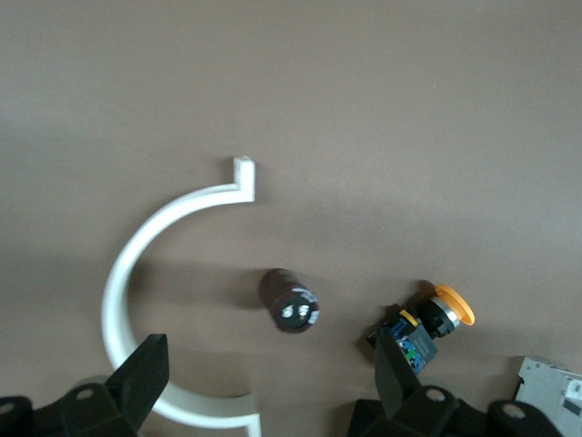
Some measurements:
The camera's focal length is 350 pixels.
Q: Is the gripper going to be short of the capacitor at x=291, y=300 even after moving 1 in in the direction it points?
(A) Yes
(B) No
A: A
